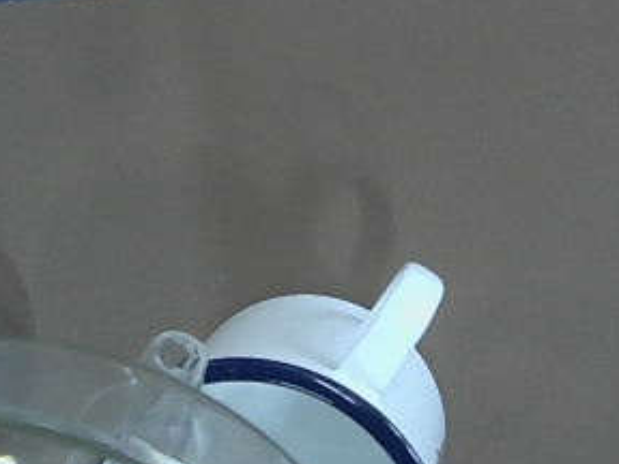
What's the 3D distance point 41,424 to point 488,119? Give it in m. 0.207 meters
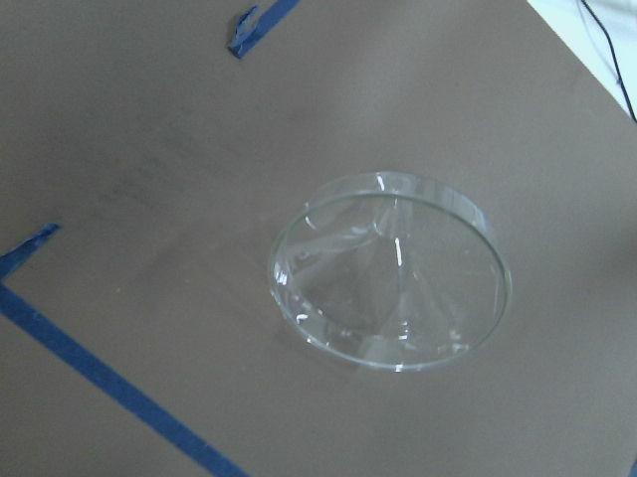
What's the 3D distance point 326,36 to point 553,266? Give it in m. 0.229 meters
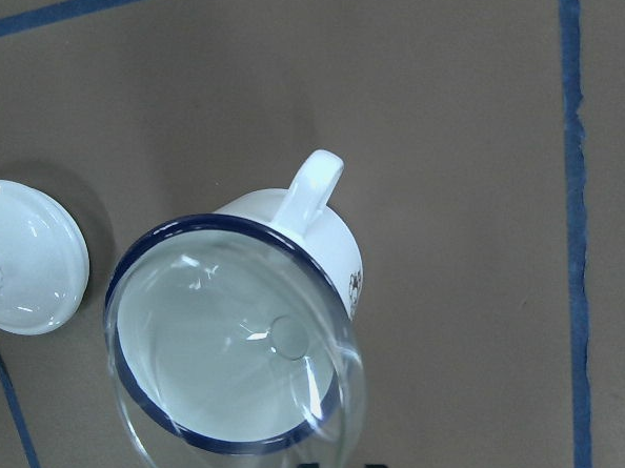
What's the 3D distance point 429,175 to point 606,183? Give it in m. 0.088 meters
